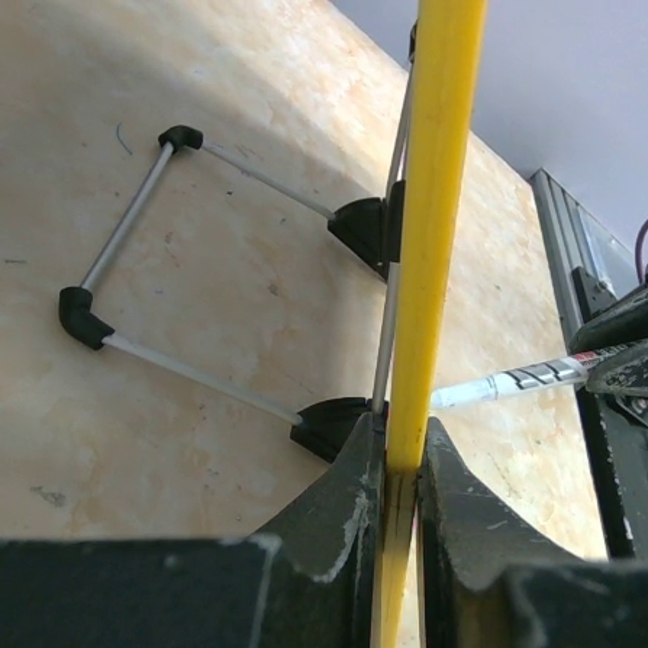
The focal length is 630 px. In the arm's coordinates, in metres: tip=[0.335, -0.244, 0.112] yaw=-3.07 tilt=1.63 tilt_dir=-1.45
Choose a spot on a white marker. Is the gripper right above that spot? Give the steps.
White marker: pixel (567, 370)
Going straight down, the gripper lands at: (211, 579)
Gap right in the picture ≈ 0.077 m
Gap up in the picture ≈ 0.064 m
Picture right, in the arm's axes = (cos(yaw), sin(yaw)) = (cos(-3.07), sin(-3.07)) = (-0.997, -0.072)
Picture up, in the arm's axes = (-sin(yaw), cos(yaw)) = (0.072, -0.997)
Move = gap right * picture right + gap up * picture up = 0.077 * (-0.997, -0.072) + 0.064 * (0.072, -0.997) = (-0.072, -0.069) m
Target = tip + move = (0.335, -0.244) + (-0.072, -0.069) = (0.263, -0.313) m
Length of the move = sqrt((-0.072)^2 + (-0.069)^2) = 0.100 m
Lined up (within 0.02 m)? 0.100 >= 0.02, so no
